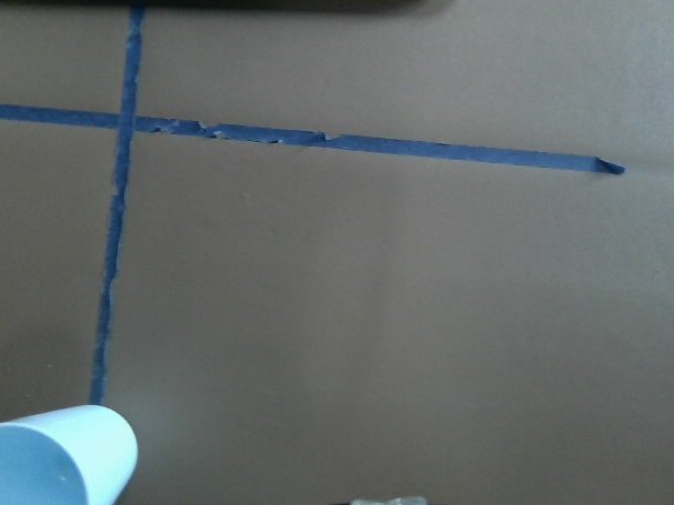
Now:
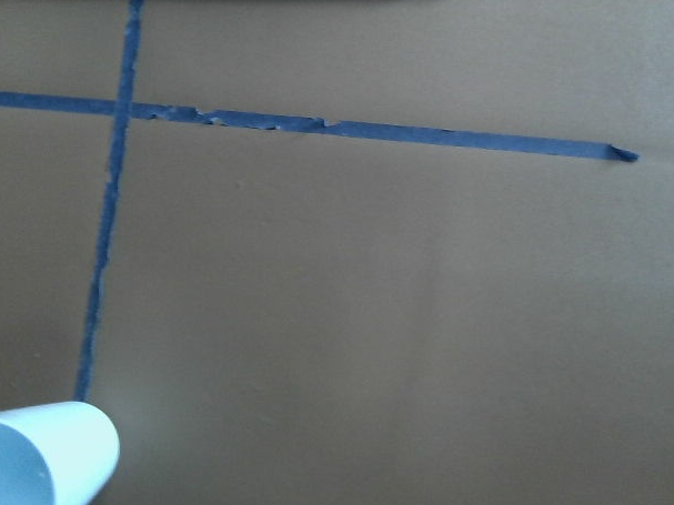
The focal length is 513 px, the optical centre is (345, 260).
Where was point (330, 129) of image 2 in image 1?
[331, 142]
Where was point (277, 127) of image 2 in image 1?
[278, 140]
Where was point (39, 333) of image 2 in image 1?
[50, 343]
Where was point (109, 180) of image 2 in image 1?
[115, 192]
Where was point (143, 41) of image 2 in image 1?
[146, 55]
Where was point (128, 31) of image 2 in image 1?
[129, 45]
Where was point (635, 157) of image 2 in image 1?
[622, 169]
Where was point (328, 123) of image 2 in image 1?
[328, 137]
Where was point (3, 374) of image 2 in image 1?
[16, 384]
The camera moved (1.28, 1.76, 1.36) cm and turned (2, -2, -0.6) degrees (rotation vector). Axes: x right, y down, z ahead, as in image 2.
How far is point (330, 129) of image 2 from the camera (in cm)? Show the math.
Match in image 1: (331, 142)
Lens distortion: small
Without the rotation = (331, 142) rotated by (-2, 2, 0.6) degrees = (350, 161)
Shift in y = 161 - 129 = 32 px
Pixels from centre = 161 - 260 = -99 px
Depth = (focal length * move down - pixels from centre * move ahead) / shift = (513 * 1.76 - (-99) * 1.36) / 32 = (902.88 - (-134.64)) / 32 = 1037.52 / 32 = 32.4 cm
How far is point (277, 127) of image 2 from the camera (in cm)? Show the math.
Match in image 1: (278, 140)
Lens distortion: small
Without the rotation = (278, 140) rotated by (-2, 2, 0.6) degrees = (298, 159)
Shift in y = 159 - 127 = 32 px
Pixels from centre = 159 - 260 = -101 px
Depth = (focal length * move down - pixels from centre * move ahead) / shift = (513 * 1.76 - (-101) * 1.36) / 32 = (902.88 - (-137.36)) / 32 = 1040.24 / 32 = 32.5 cm
